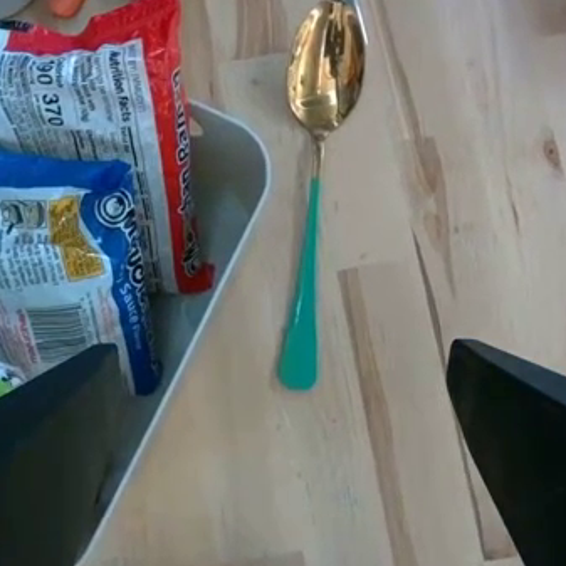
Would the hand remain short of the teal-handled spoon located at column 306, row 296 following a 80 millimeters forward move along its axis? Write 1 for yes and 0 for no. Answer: 1
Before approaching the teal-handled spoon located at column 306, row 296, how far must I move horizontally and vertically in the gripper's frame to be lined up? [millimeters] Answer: 21 millimeters to the right; 54 millimeters down
